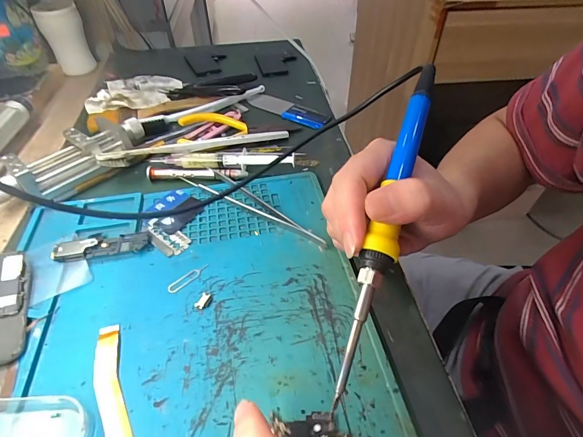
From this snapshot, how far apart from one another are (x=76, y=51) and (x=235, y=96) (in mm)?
265

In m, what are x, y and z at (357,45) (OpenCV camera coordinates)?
(0.221, -0.578, 1.169)

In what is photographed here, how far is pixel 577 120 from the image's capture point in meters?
0.293

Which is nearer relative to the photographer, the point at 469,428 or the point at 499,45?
the point at 469,428

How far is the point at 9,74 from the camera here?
44.7 cm

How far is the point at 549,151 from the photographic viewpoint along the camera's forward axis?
1.099 feet

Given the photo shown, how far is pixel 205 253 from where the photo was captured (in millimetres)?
268

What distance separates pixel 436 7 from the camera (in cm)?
66.0

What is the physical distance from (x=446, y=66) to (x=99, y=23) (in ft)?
2.102

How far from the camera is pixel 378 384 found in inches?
7.87

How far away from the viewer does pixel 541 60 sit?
2.433 ft

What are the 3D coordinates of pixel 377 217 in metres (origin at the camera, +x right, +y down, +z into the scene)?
(0.045, -0.001, 0.185)

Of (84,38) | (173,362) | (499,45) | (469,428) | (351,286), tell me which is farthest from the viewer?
(499,45)

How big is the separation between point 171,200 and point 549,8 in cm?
81.0

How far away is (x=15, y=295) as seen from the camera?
0.233 m

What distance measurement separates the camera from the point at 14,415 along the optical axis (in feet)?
0.611

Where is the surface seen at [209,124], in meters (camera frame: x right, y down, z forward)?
(-0.090, -0.104, 0.387)

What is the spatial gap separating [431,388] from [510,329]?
231 mm

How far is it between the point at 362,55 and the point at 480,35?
1.724 feet

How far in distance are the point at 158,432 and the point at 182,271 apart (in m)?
0.104

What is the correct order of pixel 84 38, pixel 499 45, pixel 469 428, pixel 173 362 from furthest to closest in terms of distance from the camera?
pixel 499 45 > pixel 84 38 > pixel 173 362 > pixel 469 428

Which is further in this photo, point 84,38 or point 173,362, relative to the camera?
point 84,38
